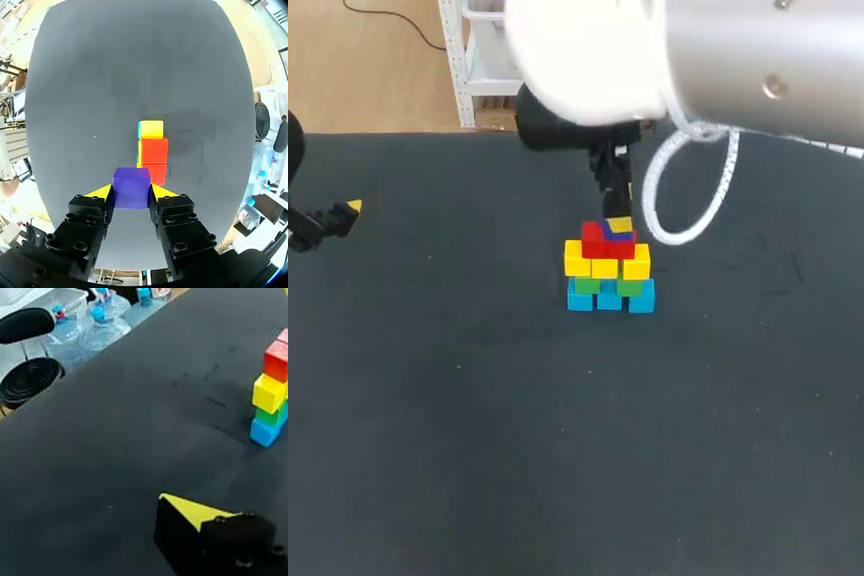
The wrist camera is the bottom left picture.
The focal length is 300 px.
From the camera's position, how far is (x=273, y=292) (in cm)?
61.2

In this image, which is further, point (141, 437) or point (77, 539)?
point (141, 437)

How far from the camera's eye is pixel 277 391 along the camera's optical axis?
0.305m

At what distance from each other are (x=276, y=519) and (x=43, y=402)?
1.312 feet

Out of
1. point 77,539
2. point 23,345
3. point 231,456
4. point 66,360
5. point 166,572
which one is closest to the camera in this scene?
point 166,572

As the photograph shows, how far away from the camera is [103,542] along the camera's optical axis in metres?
0.319

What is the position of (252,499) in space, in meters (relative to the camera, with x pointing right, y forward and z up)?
(0.129, 0.325, -0.078)

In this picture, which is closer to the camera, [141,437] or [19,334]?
[141,437]

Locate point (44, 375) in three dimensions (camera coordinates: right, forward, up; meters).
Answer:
(-0.422, 1.220, 0.241)

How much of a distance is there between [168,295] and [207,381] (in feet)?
6.297

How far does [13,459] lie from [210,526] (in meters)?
0.391

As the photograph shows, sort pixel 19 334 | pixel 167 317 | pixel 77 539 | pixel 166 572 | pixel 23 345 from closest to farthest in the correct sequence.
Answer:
pixel 166 572 < pixel 77 539 < pixel 167 317 < pixel 19 334 < pixel 23 345

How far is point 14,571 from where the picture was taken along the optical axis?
299mm

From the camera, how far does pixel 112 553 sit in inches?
12.16

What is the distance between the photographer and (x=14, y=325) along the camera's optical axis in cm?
115.7

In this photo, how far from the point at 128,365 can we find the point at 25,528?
0.321 m

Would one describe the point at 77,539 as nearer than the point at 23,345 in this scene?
Yes

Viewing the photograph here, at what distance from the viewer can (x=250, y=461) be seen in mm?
359

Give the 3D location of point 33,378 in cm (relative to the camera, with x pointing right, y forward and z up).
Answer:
(-47.2, 121.3, 22.9)

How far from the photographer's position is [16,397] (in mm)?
1145

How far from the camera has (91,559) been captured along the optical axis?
306 mm

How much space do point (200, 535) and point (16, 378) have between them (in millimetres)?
1304

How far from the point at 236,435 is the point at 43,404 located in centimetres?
31.4
